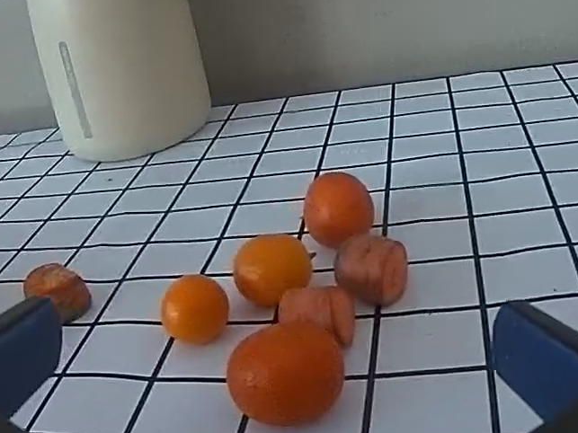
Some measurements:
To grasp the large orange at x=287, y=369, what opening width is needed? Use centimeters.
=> About 4.2 cm.
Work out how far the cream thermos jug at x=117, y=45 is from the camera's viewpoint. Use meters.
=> About 0.500 m.
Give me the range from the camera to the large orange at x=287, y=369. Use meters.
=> About 0.225 m.
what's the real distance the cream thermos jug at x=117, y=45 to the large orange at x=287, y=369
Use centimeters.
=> About 34.0 cm.
